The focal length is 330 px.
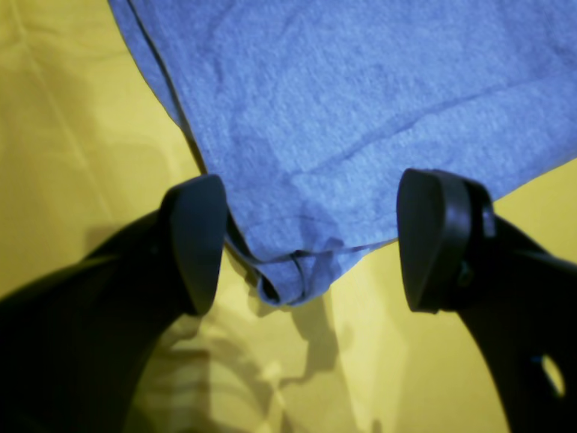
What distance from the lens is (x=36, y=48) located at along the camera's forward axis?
199mm

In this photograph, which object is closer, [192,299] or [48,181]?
[192,299]

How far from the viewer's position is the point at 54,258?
17.2 centimetres

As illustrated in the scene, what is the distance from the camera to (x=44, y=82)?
19.5 cm

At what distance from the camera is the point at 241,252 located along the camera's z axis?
0.184 meters

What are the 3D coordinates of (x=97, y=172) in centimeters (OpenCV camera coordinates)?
(-10.3, -2.4, 18.8)

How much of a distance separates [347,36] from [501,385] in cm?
25.5

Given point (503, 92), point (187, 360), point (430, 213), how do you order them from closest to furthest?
1. point (430, 213)
2. point (187, 360)
3. point (503, 92)

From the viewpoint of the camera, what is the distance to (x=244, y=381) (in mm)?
176

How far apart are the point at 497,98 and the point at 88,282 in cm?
31.3

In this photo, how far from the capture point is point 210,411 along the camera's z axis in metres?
0.168

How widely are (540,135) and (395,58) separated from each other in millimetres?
144

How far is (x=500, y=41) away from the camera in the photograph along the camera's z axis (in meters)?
0.291

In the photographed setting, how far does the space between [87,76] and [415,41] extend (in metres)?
0.242

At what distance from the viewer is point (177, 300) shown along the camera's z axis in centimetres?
8.6

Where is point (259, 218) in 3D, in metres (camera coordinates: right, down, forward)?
(-0.016, 0.001, 0.191)

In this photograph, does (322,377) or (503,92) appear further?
(503,92)

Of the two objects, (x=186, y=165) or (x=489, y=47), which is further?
(x=489, y=47)

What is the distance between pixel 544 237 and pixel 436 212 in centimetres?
24.5

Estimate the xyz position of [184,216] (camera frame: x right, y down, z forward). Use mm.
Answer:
(-25, 0, 84)

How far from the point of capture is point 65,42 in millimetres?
204

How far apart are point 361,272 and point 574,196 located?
22.1cm

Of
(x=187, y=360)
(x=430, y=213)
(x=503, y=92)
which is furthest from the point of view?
(x=503, y=92)
